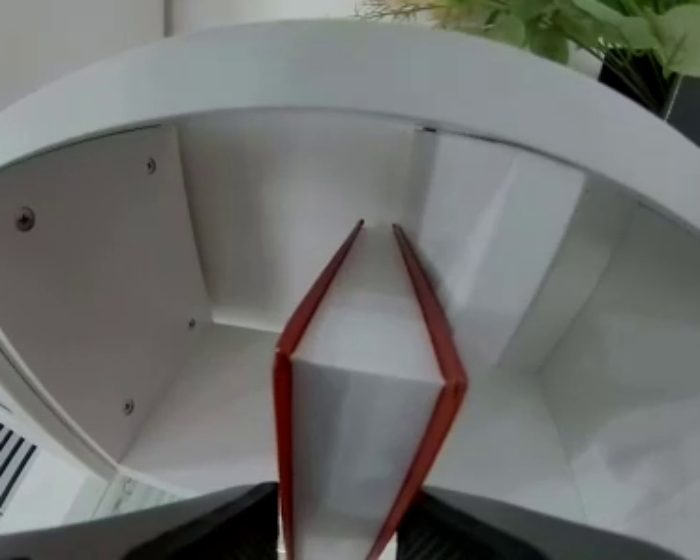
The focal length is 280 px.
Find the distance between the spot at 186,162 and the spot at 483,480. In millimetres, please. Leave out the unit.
449
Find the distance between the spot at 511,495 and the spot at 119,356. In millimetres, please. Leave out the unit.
398
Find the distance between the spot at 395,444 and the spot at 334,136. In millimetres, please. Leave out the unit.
266
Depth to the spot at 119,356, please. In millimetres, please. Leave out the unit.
198
